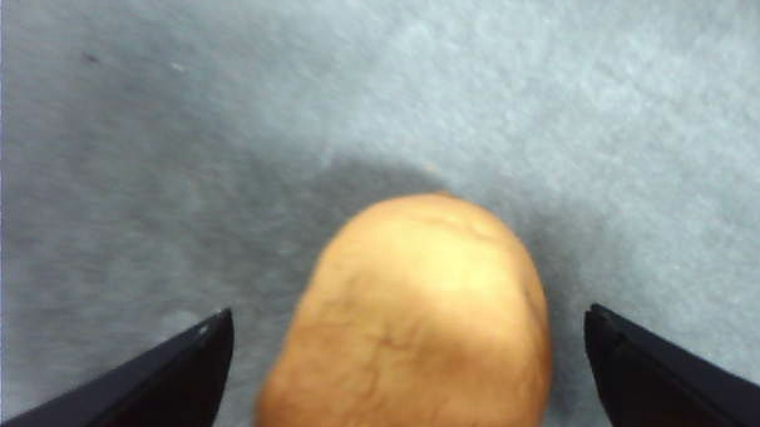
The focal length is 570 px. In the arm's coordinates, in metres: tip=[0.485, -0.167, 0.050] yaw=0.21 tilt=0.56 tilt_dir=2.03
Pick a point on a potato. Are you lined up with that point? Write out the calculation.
Potato: pixel (414, 362)
Going straight down, the gripper lands at: (410, 326)
Gap right in the picture ≈ 0.004 m
Gap up in the picture ≈ -0.007 m
Picture right, in the arm's axes = (cos(yaw), sin(yaw)) = (cos(0.21), sin(0.21)) = (0.978, 0.208)
Picture up, in the arm's axes = (-sin(yaw), cos(yaw)) = (-0.208, 0.978)
Move = gap right × picture right + gap up × picture up = 0.004 × (0.978, 0.208) + (-0.007) × (-0.208, 0.978) = (0.005, -0.006) m
New position = tip + move = (0.485, -0.167) + (0.005, -0.006) = (0.490, -0.173) m
Length of the move = √(0.005² + (-0.006)²) = 0.008 m
Lined up (within 0.02 m)? 0.008 < 0.02, so yes
